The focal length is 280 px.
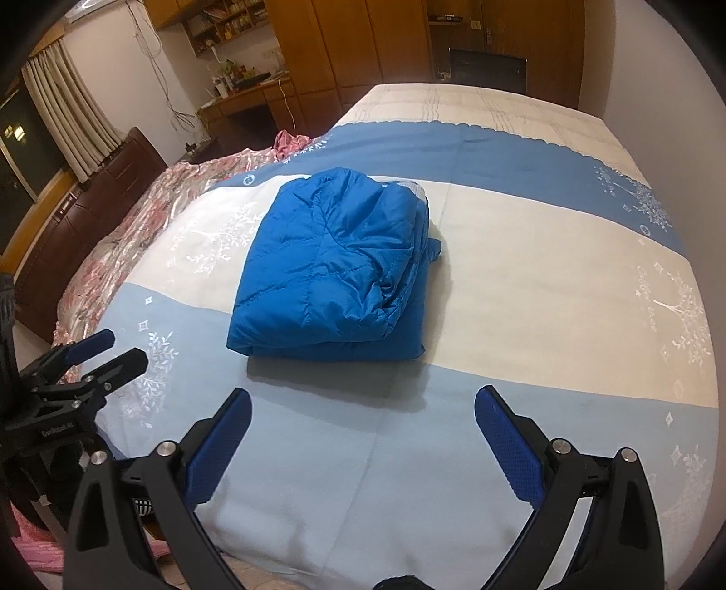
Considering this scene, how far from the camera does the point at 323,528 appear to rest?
214mm

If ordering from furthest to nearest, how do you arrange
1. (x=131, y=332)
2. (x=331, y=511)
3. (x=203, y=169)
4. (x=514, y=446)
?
(x=203, y=169) → (x=131, y=332) → (x=331, y=511) → (x=514, y=446)

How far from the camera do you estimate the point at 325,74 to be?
1554 mm

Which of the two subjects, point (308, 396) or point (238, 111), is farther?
point (238, 111)

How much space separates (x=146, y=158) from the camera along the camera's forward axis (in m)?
1.54

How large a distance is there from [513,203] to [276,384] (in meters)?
0.44

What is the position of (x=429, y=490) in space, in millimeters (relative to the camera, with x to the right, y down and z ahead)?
(63, 173, 219)

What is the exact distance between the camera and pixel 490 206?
386mm

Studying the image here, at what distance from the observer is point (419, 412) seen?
26.3cm

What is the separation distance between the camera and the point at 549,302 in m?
0.29

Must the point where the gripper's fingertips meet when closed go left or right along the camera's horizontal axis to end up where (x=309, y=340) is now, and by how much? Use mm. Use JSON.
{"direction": "left", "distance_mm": 56}

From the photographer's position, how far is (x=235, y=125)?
2.06 meters

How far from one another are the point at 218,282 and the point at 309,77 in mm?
2127

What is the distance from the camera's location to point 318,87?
5.478ft

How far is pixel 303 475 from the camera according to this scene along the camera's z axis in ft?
0.81

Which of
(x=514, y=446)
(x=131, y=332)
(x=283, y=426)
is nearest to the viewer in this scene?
(x=514, y=446)

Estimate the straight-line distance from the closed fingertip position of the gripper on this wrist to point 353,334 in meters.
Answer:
0.13

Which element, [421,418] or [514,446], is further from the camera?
[421,418]

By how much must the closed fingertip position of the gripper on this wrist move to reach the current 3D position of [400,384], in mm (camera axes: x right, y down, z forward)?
(38, 42, 153)

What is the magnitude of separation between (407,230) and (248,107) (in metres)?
2.60

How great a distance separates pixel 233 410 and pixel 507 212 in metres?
0.44

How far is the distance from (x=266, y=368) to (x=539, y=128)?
0.84 meters

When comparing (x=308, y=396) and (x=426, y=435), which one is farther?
(x=308, y=396)

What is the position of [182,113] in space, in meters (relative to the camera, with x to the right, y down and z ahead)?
(-1.733, -1.874, 1.736)

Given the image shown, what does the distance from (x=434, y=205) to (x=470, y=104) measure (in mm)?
552

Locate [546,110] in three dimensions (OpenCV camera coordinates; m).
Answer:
(0.603, -0.652, 0.588)

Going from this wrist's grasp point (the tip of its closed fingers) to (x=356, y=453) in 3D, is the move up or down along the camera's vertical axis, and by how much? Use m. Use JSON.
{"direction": "down", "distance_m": 0.108}
